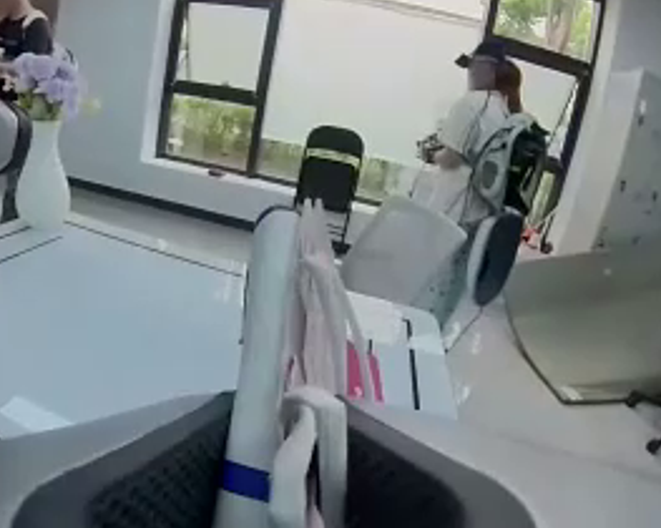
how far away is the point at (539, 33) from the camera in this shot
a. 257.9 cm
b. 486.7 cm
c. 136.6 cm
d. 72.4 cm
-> a.
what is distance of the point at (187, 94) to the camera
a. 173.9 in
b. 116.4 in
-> b.
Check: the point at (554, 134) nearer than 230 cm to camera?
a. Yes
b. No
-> b.
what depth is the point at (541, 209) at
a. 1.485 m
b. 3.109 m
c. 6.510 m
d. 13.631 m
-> b.
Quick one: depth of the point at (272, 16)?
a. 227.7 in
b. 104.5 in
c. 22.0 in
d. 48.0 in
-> b.
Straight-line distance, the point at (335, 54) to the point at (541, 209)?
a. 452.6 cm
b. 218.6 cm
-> b.
